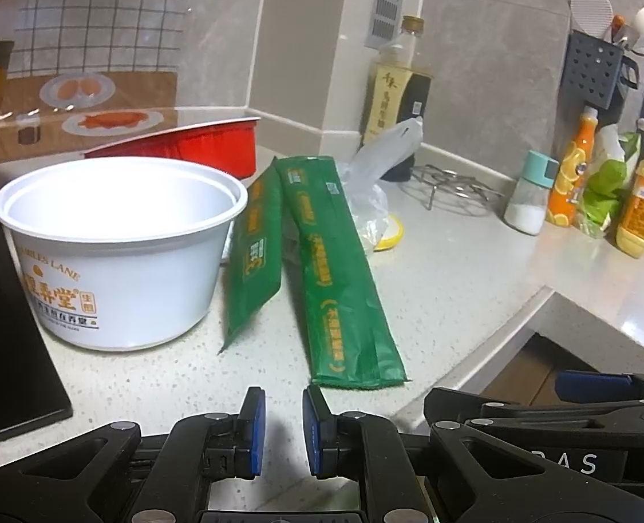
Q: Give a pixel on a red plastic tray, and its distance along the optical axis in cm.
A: (209, 144), 34.6 cm
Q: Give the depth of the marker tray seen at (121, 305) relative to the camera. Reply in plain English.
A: I don't see the marker tray anywhere in the frame.
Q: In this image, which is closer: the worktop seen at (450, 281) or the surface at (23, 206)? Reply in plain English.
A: Between the worktop seen at (450, 281) and the surface at (23, 206), the one more in the foreground is the surface at (23, 206).
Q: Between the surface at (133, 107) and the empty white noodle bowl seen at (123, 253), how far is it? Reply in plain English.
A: Straight-line distance, the empty white noodle bowl seen at (123, 253) to the surface at (133, 107): 51.9 cm.
